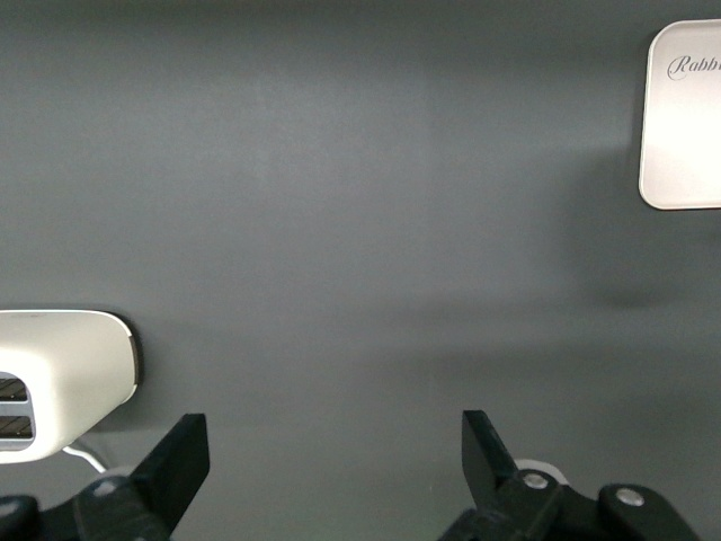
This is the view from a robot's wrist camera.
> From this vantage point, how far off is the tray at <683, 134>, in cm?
54 cm from the camera.
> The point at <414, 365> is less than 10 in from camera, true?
no
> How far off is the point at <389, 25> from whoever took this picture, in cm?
Around 53 cm.
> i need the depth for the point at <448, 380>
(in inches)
24 in or so.
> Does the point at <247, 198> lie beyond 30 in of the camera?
no
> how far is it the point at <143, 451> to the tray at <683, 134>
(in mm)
844 mm or so.
